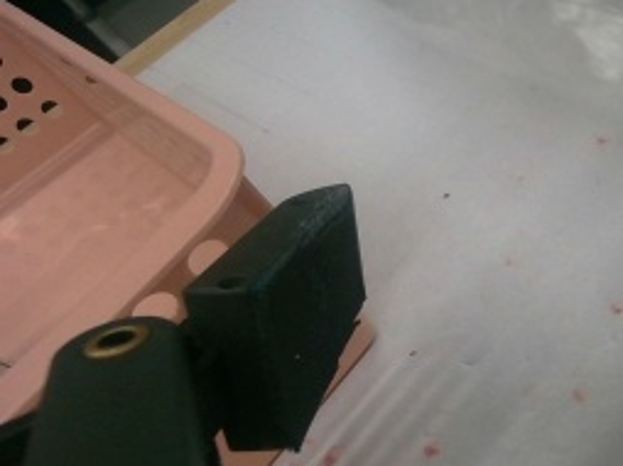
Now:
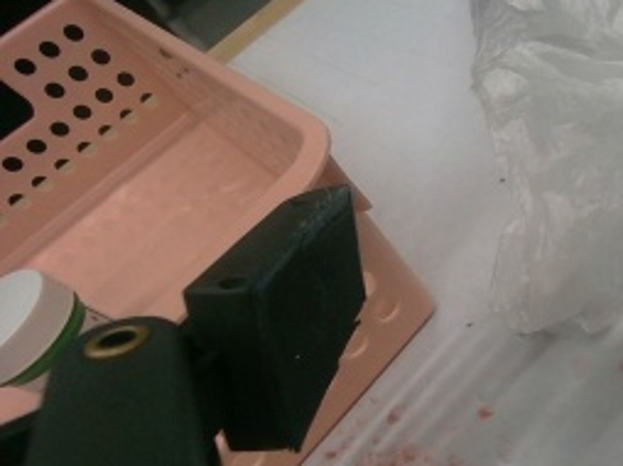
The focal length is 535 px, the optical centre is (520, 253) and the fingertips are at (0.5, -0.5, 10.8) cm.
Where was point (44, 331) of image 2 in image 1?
out of view
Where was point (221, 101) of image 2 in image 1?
[130, 115]
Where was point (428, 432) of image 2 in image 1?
out of view
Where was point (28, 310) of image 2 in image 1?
out of view
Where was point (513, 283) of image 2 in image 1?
[460, 306]
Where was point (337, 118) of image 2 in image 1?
[251, 138]
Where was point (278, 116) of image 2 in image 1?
[187, 134]
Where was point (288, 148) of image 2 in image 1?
[200, 167]
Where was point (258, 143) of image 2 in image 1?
[175, 158]
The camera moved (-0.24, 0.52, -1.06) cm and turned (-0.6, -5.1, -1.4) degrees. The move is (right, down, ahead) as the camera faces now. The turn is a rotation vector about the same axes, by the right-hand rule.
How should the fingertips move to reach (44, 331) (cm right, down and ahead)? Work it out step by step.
Match in image 1: out of view, so can't triangulate
Depth ≈ 18.0 cm
Right of the camera ≈ -16.2 cm
Down from the camera ≈ 2.6 cm
Offset = (right, down, depth) - fingertips = (-16.2, 2.6, 18.0) - (0.5, -0.5, 10.8) = (-16.7, 3.1, 7.2) cm
Is that point where the fingertips would close? no
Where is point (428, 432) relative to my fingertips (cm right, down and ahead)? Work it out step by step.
Match in image 1: out of view, so can't triangulate
Depth ≈ 16.9 cm
Right of the camera = (x - centre x) × depth / focal length = (428 - 520) × 16.9 / 535 = -2.9 cm
Down from the camera = (y - centre y) × depth / focal length = (432 - 253) × 16.9 / 535 = 5.7 cm
Offset = (right, down, depth) - fingertips = (-2.9, 5.7, 16.9) - (0.5, -0.5, 10.8) = (-3.4, 6.2, 6.1) cm
Is that point where the fingertips would close? no
